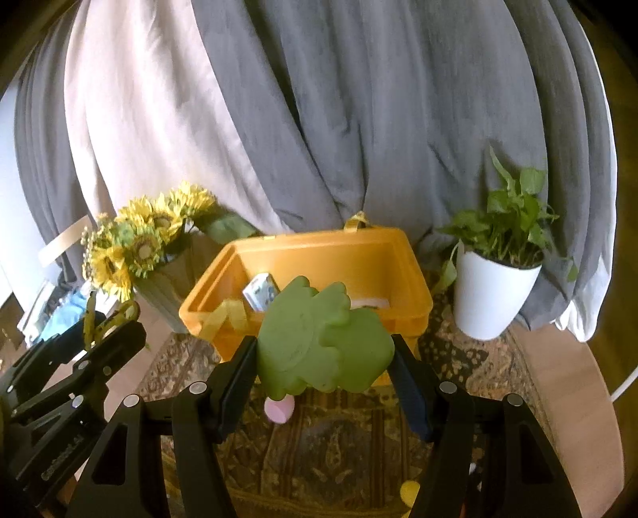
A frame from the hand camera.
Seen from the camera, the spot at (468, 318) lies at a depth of 333 mm.
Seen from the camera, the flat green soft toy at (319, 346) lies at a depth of 89 mm.
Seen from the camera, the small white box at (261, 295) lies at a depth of 395 mm.
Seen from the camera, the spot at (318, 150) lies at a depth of 359 mm.
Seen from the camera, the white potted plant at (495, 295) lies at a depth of 273 mm.
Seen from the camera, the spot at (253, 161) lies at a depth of 454 mm.
